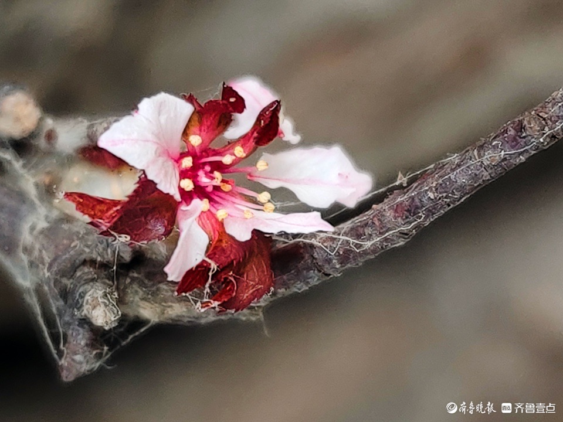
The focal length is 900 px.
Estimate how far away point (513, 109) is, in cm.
7.6
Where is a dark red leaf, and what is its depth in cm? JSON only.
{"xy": [131, 213], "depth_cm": 6.8}
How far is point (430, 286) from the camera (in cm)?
7.9
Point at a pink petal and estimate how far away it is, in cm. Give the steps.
Position in the image: (315, 176)
Edges: (249, 174), (371, 186)
Size in the image = sqrt((371 - 249)**2 + (186 - 174)**2) = 123 px
True size ~ 1.0 cm
Distance = focal length * true size / size in the image = 900 * 1.0 / 123 = 7.3 cm
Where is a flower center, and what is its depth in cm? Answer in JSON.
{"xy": [218, 186], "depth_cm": 7.2}
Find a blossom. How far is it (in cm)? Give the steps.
Position in the image: (213, 190)
Edges: (67, 193), (365, 193)
Size in the image = 365 - 67 = 298 px
True size ~ 2.3 cm
Distance = focal length * true size / size in the image = 900 * 2.3 / 298 = 6.9 cm
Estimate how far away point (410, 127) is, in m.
0.080
